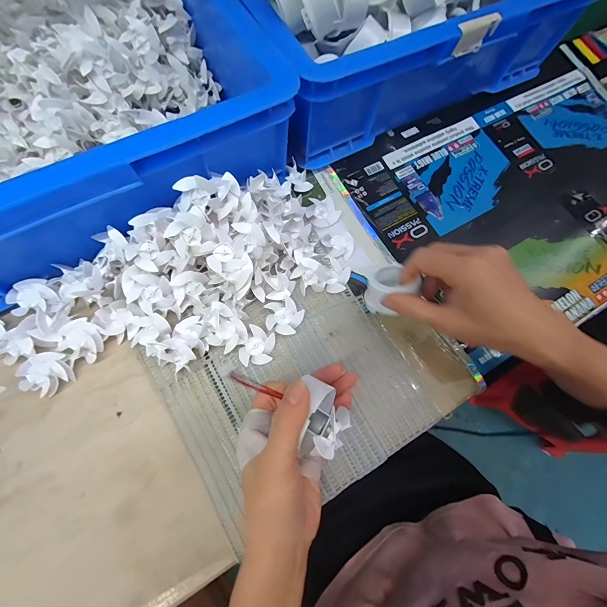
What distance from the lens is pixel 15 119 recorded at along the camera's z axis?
1.004 ft

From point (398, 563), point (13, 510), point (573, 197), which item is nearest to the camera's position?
point (13, 510)

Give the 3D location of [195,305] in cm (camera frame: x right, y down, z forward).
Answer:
(-10.9, 0.2, 30.2)

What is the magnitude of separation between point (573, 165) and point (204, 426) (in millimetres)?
562

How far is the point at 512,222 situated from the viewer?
1.232ft

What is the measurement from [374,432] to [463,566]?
12.1cm

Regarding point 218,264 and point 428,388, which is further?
point 428,388

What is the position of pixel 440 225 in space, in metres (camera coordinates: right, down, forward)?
(0.167, -0.095, 0.361)

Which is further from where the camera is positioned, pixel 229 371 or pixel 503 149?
pixel 503 149

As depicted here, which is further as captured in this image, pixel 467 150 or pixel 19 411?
pixel 467 150

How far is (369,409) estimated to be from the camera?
29.1cm

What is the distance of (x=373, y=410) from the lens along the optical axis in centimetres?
29.1

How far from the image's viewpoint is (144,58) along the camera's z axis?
32.4 centimetres

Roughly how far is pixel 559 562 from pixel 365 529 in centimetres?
25.9

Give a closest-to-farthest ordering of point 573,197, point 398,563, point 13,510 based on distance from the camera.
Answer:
point 13,510, point 398,563, point 573,197

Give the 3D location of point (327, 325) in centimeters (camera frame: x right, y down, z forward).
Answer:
(2.6, 2.4, 31.7)

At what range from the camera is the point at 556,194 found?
38.7 centimetres

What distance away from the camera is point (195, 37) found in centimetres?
35.1

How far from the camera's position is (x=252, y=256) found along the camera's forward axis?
0.954 feet

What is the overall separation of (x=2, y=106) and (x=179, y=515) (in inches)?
16.81

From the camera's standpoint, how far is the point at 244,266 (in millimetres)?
277

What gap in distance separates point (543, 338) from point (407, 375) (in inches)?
4.84

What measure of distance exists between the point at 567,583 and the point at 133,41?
59.7cm
